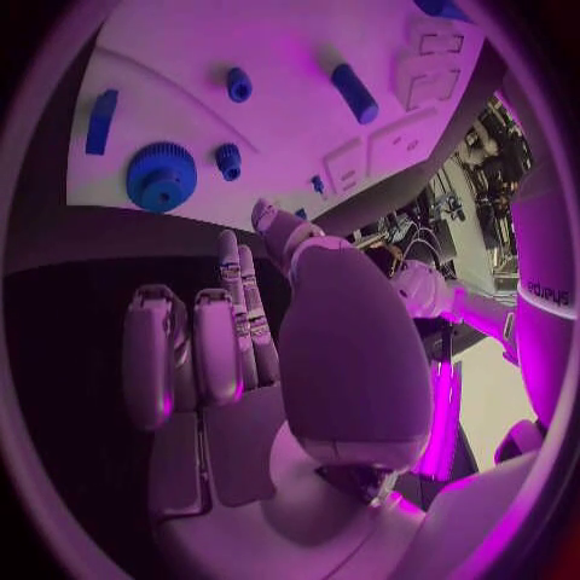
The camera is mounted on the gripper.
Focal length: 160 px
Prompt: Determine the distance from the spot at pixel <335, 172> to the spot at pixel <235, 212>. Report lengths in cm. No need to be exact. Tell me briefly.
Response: Approximately 15 cm.

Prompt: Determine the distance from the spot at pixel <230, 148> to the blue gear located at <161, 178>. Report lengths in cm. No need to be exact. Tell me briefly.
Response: Approximately 6 cm.

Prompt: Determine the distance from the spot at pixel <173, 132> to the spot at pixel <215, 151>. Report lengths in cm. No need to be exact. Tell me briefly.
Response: Approximately 4 cm.

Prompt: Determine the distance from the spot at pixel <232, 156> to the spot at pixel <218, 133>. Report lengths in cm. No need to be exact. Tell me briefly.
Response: Approximately 2 cm.

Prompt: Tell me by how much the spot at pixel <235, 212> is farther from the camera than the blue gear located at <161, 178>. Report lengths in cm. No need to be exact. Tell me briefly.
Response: Depth difference is 13 cm.

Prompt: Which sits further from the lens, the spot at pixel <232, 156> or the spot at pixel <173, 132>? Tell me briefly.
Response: Farther: the spot at pixel <232, 156>

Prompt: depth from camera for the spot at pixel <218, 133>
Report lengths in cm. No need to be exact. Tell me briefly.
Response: 10 cm or so.

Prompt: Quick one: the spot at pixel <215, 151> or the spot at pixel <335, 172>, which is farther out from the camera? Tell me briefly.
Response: The spot at pixel <335, 172> is the farther one.

